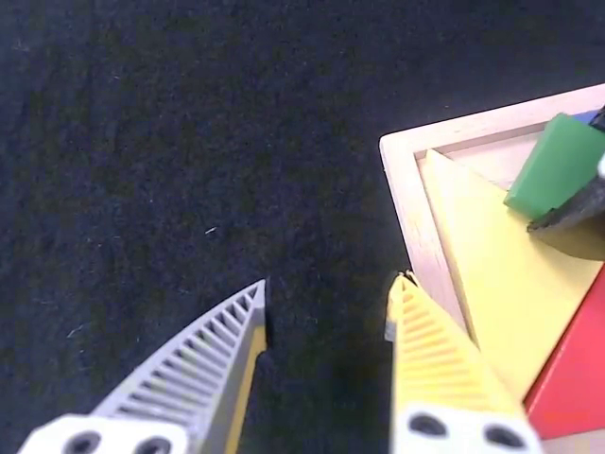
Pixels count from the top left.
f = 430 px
* **the square wooden tray seen at (415, 189) compared to pixel (98, 439), nearer:** pixel (98, 439)
* **distance between the black bench seen at (143, 142) and the square wooden tray seen at (415, 189) (cm):** 11.1
* **range pixel (170, 47) to pixel (98, 439) (cm):** 16.7
